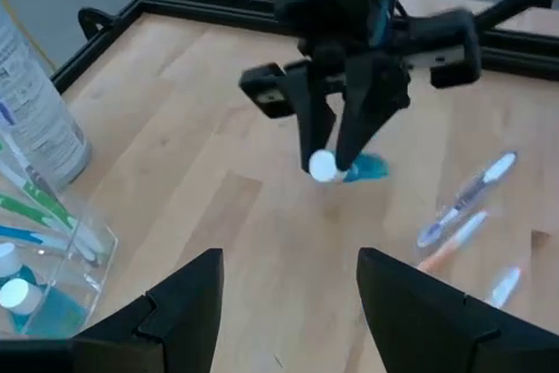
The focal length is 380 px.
Q1. Looking at this photo, what's the depth of the white cap at <21, 296>?
A1. 282 mm

Q2. What's the white cap at <21, 296>'s width?
A2. 30 mm

